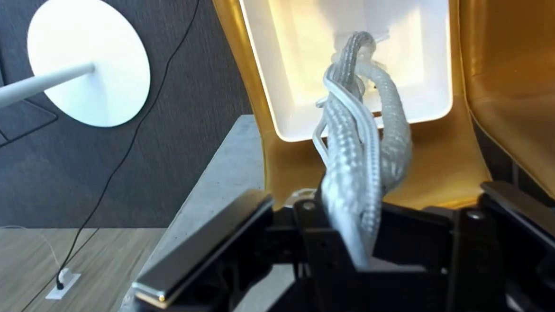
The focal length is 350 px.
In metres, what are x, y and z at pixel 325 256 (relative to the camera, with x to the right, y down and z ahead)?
(0.013, 0.027, 0.094)

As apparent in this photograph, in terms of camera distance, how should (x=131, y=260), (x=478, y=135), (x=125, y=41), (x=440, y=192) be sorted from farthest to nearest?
1. (x=131, y=260)
2. (x=125, y=41)
3. (x=478, y=135)
4. (x=440, y=192)

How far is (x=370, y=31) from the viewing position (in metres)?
0.664

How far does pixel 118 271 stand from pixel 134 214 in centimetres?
30.0

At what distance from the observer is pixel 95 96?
1.514 meters

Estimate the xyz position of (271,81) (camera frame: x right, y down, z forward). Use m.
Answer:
(-0.011, -0.133, 0.616)

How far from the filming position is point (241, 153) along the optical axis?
1093 millimetres

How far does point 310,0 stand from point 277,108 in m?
0.224

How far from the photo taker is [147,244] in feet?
5.657

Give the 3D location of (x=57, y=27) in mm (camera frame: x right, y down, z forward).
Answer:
(-896, -525, 1401)

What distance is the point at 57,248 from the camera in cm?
180.2

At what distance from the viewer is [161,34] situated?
1.368m

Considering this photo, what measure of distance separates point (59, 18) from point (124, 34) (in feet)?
0.912

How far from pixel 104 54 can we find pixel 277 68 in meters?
1.071

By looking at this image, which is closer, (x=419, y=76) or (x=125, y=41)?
(x=419, y=76)

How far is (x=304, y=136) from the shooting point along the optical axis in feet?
2.097

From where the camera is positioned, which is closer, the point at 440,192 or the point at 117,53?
the point at 440,192

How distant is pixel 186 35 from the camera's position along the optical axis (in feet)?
4.440

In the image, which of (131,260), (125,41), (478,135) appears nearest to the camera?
(478,135)

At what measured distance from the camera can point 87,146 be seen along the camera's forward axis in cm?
164.6

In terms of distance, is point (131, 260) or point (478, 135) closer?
point (478, 135)

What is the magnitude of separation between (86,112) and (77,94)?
8.5 centimetres

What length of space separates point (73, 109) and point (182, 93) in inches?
21.03
